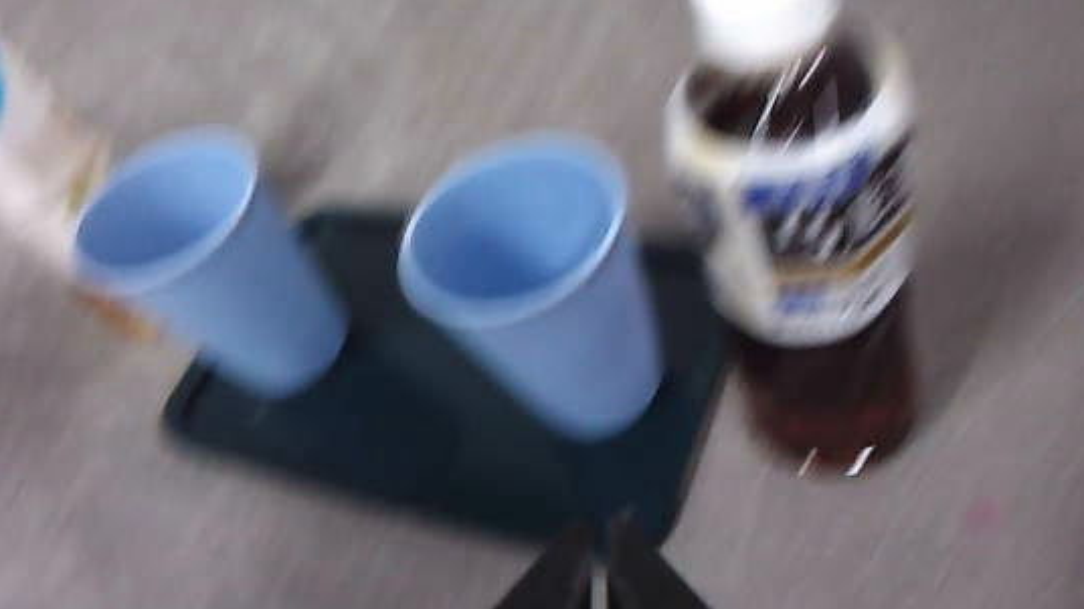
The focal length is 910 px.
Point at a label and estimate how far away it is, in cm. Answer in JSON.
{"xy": [805, 223], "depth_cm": 23.4}
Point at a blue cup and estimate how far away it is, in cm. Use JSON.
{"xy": [203, 253], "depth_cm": 35.9}
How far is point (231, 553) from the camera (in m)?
0.410
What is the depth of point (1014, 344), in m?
0.367
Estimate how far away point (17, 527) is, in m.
0.453
